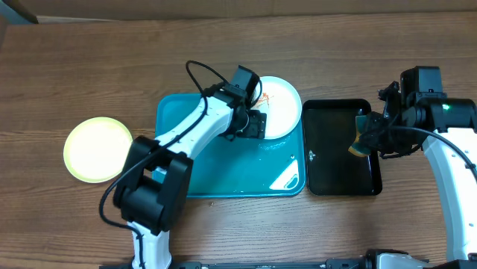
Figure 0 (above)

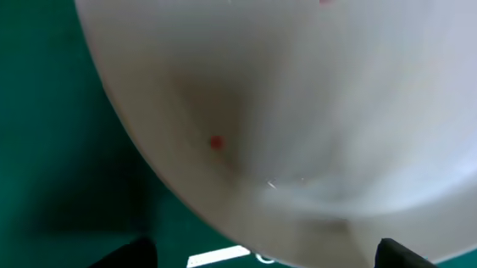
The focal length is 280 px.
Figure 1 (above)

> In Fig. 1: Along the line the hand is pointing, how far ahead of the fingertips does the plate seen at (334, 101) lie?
0.032 m forward.
